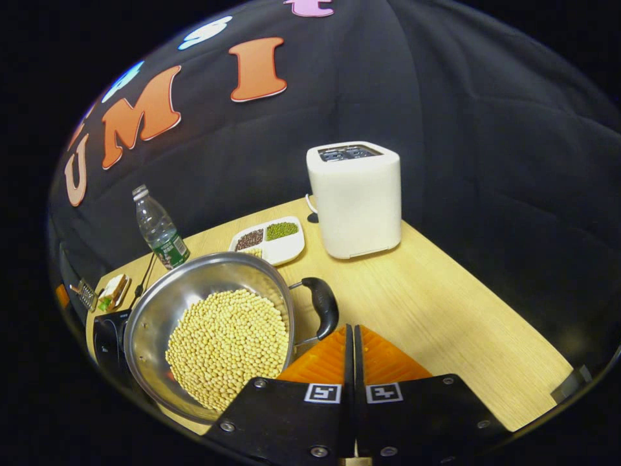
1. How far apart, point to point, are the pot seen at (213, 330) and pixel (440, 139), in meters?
About 0.790 meters, straight-line.
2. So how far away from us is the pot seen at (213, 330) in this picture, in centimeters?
Its depth is about 21.1 centimeters.
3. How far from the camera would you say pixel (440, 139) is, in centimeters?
It's roughly 51.9 centimeters from the lens.
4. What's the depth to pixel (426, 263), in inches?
9.8 inches or so.
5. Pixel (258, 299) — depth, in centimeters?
Roughly 24.4 centimeters from the viewpoint.
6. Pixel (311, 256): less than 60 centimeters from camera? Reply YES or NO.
YES
